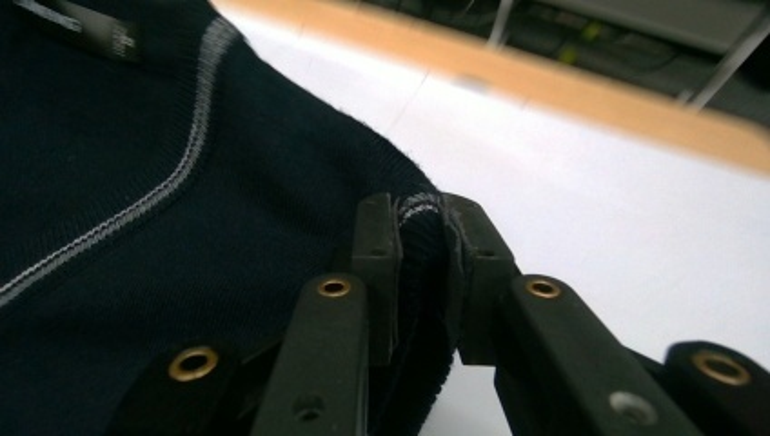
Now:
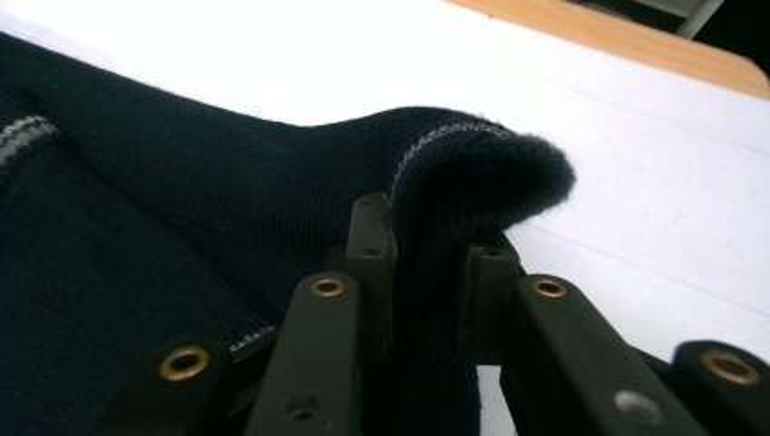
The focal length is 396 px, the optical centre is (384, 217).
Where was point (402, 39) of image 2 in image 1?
[450, 130]
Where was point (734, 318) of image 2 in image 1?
hidden
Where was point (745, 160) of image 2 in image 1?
[738, 234]
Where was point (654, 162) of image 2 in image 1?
[657, 236]
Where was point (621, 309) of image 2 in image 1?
hidden
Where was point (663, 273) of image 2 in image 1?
[659, 331]
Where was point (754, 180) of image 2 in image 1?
[744, 252]
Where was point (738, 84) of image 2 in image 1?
[741, 159]
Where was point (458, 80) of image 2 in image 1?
[496, 166]
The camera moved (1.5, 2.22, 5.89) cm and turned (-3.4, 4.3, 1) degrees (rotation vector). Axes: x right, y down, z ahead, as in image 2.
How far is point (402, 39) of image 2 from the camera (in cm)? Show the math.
In image 1: (450, 130)
Lens distortion: small
With the camera's turn undone = (450, 130) rotated by (3.4, -4.3, -1) degrees = (419, 105)
Parallax in y = 105 - 39 = 66 px
Pixels from centre = 105 - 217 = -112 px
Depth = (focal length * move down - pixels from centre * move ahead) / parallax = (396 * 2.22 - (-112) * 5.89) / 66 = (879.12 - (-659.68)) / 66 = 1538.8 / 66 = 23.3 cm
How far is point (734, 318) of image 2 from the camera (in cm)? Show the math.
In image 1: hidden, so can't triangulate
Depth ≈ 15.5 cm
